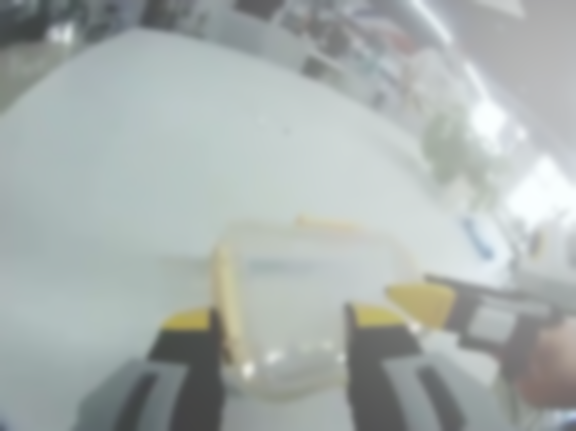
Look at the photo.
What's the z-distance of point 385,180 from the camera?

0.494 m

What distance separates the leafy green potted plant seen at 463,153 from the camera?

0.524 m

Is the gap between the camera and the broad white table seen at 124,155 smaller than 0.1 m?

no

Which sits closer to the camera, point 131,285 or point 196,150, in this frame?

point 131,285

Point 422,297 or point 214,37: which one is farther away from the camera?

point 214,37

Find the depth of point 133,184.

0.193 m

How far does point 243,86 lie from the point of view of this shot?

0.480 m

